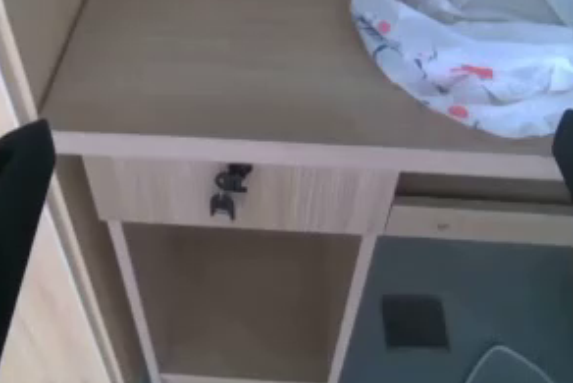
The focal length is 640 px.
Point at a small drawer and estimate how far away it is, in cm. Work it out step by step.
Position in the image: (330, 201)
Edges: (91, 188), (389, 203)
Span in pixels = √((389 − 91)² + (203 − 188)²) = 298 px
Real span ≈ 28.6 cm
Depth = focal length × real span / span in pixels = 640 × 28.6 / 298 = 61.4 cm
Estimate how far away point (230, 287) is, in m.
1.07
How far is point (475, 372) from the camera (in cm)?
109.8
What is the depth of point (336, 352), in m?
0.88
